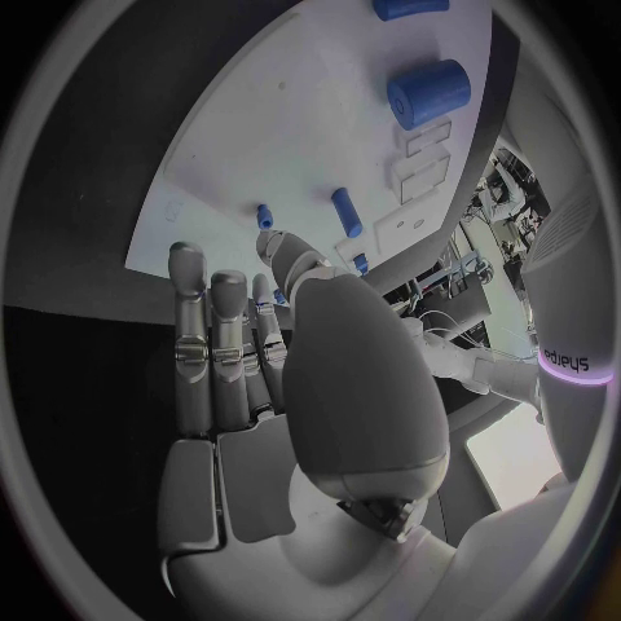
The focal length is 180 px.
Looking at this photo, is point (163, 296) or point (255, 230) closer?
point (255, 230)

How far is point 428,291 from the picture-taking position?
139.6 centimetres

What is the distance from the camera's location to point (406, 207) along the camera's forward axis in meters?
0.210

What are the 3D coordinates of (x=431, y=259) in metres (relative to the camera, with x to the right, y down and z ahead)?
(0.458, -0.149, 0.532)

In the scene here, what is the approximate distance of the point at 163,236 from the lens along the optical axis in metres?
0.117

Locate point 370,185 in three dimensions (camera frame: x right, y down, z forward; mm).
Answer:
(70, -108, 163)

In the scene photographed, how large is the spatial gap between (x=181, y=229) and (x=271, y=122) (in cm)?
10.4

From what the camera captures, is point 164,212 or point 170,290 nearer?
point 164,212

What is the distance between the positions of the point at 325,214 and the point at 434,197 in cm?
18.4

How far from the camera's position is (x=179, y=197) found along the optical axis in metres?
0.099

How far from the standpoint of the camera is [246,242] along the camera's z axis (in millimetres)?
171

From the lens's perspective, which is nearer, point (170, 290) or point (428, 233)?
point (170, 290)

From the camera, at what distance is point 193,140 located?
66mm

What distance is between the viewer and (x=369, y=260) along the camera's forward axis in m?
0.326

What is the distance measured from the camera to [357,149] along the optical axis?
0.397 ft

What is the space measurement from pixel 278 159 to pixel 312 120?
0.031m

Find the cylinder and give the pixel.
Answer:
[427,91]

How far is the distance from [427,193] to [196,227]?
289mm
